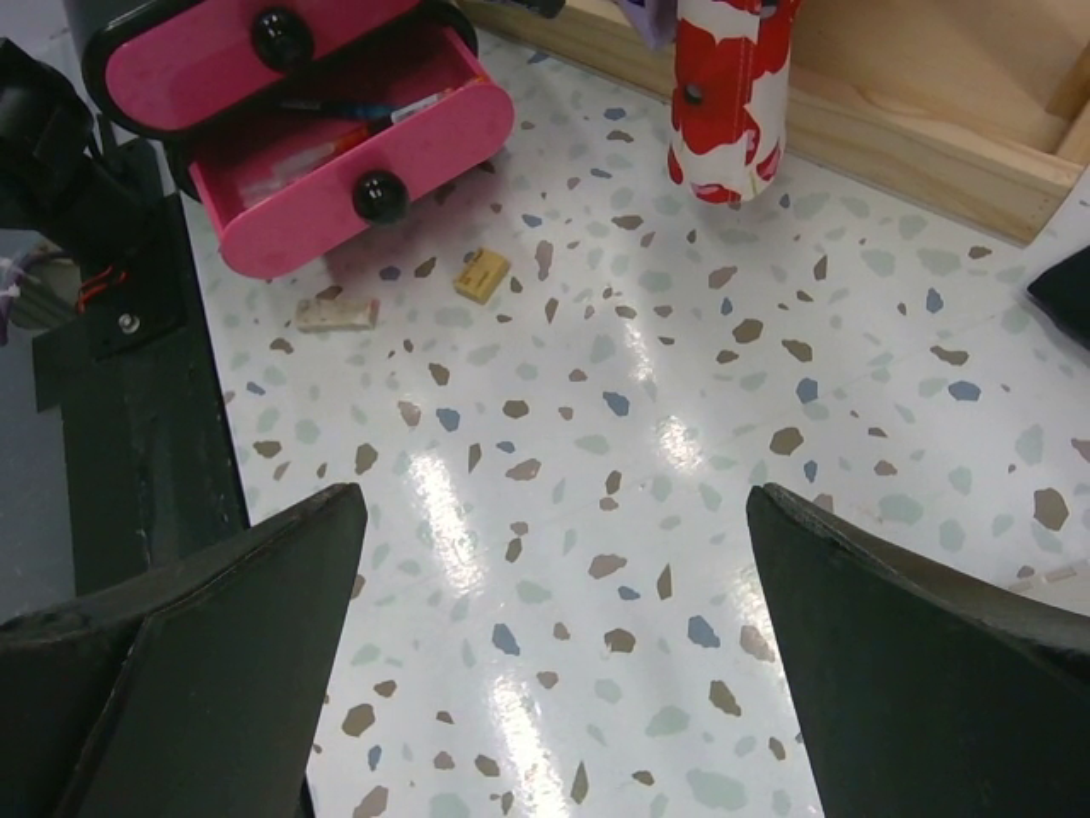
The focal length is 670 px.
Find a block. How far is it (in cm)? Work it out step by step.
Location: (486, 268)
Edge pixels: (468, 297), (496, 254)
Size in the image = √((496 - 468)² + (297 - 254)²) = 51 px
Actual size ≈ 3.4 cm
Depth = focal length × actual size / size in the image = 670 × 3.4 / 51 = 44.7 cm
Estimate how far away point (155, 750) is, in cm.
7.4
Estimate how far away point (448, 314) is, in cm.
43.7
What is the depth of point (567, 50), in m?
0.489
